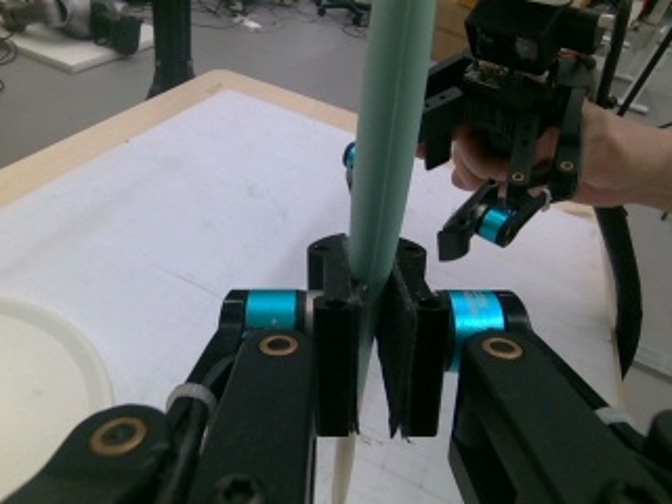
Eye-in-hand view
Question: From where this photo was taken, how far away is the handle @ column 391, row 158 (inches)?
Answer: Roughly 3.1 inches

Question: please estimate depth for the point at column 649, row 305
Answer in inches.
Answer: Roughly 58.1 inches

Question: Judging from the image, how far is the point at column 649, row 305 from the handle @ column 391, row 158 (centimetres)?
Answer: Roughly 171.8 centimetres

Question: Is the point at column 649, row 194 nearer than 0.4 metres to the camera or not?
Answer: Yes

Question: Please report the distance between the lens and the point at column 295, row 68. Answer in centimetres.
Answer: Roughly 242.6 centimetres

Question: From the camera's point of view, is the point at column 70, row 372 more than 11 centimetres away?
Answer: Yes

